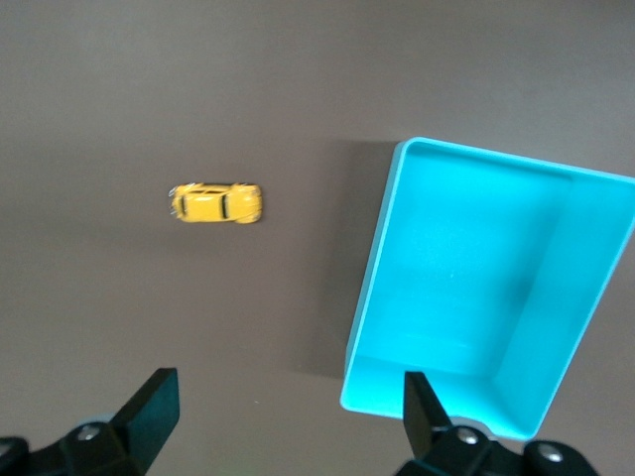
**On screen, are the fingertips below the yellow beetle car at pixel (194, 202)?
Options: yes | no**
yes

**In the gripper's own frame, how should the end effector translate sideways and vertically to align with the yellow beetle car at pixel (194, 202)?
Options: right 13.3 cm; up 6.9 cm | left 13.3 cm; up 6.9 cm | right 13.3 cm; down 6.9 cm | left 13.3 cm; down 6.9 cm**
left 13.3 cm; up 6.9 cm

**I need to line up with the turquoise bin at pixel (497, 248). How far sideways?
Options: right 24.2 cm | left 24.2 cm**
right 24.2 cm

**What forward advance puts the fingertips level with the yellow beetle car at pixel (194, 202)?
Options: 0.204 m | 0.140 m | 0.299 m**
0.299 m

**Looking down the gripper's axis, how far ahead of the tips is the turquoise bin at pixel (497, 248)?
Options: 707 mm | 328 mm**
328 mm

